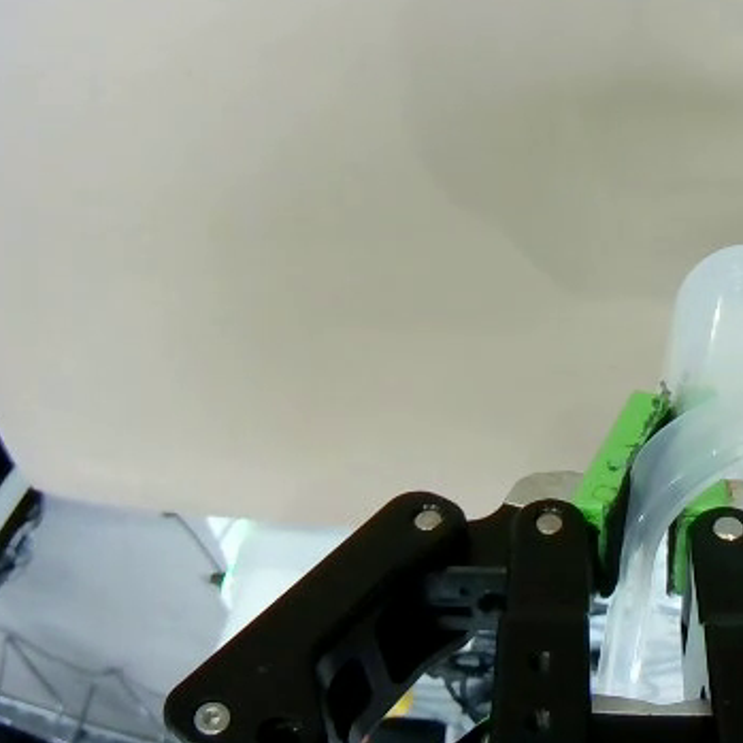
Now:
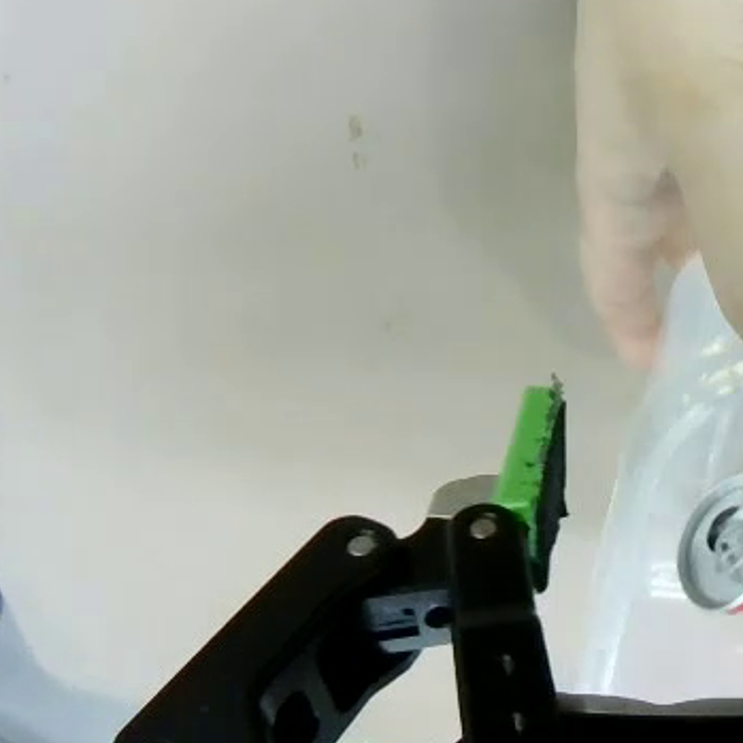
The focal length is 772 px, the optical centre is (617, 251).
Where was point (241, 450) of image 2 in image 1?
[217, 89]
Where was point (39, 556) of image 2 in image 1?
[5, 310]
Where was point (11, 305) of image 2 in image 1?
out of view
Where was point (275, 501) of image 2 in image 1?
[257, 155]
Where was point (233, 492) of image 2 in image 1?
[208, 153]
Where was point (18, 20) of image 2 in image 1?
out of view
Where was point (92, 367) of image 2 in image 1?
[57, 25]
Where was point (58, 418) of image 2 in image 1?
[20, 106]
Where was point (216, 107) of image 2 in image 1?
out of view
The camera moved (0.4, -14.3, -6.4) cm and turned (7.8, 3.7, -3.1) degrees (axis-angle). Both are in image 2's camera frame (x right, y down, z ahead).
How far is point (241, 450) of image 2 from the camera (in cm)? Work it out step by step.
Match in image 1: (217, 89)
Lens distortion: too large to triangulate
Depth by eye ~ 36.1 cm
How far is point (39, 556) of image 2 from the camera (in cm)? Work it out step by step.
Match in image 1: (5, 310)
Lens distortion: too large to triangulate
Depth by eye ~ 38.2 cm
